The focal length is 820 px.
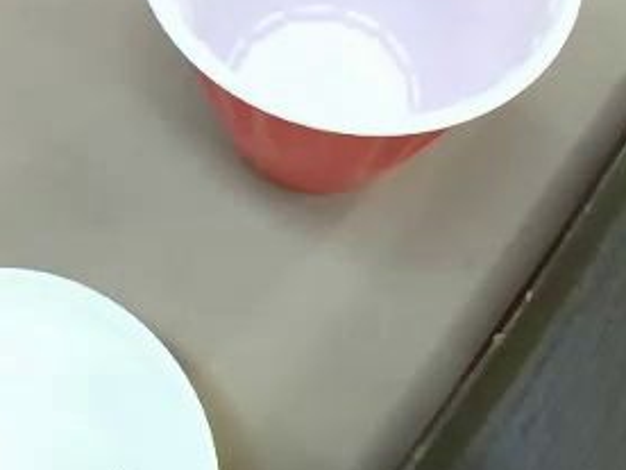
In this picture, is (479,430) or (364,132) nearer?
(364,132)

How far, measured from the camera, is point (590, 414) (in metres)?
0.251

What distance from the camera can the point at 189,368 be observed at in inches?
9.80

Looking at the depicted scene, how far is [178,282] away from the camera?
255 mm

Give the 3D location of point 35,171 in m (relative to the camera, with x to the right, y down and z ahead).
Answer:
(-0.091, -0.021, 0.259)

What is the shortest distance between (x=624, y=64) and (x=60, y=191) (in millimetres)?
204

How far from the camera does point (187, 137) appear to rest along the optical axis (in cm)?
26.5

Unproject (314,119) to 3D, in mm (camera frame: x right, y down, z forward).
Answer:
(0, -22, 157)

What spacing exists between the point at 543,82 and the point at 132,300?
15.8 cm

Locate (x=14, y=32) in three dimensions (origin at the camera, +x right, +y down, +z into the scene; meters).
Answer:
(-0.104, -0.071, 0.269)

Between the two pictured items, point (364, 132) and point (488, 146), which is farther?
point (488, 146)

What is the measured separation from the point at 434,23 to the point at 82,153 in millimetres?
119

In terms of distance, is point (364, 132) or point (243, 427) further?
point (243, 427)

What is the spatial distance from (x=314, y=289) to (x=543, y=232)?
0.259 feet

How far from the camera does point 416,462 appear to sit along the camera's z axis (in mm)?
222

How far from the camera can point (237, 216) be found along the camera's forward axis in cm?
26.1

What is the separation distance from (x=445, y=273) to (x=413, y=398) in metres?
0.041

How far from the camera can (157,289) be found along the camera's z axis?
0.832 feet

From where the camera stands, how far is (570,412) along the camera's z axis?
251 millimetres

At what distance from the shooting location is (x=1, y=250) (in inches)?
9.93
